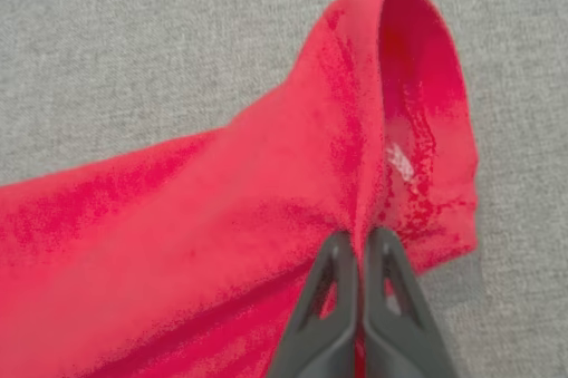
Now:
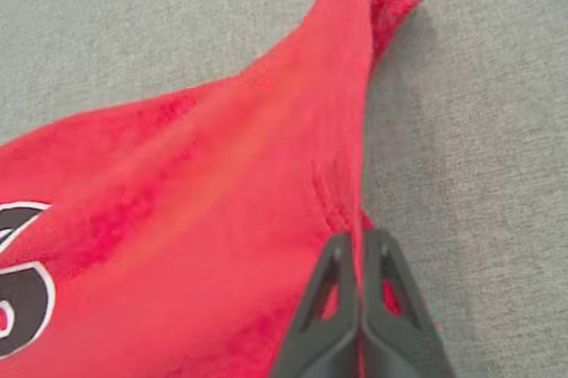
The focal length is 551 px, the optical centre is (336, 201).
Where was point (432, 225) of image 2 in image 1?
[460, 364]
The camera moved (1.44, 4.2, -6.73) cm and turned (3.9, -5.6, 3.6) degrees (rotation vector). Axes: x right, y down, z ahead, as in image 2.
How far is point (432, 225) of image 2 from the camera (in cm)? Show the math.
Match in image 1: (460, 364)
Lens distortion: small
With the camera's turn undone = (460, 364) rotated by (-3.9, 5.6, -3.6) degrees = (533, 401)
Shift in y = 401 - 225 = 176 px
Pixels from centre = 401 - 201 = 200 px
Depth = (focal length * move down - pixels from centre * move ahead) / shift = (551 * 4.2 - 200 * (-6.73)) / 176 = (2314.2 - (-1346)) / 176 = 3660.2 / 176 = 20.8 cm
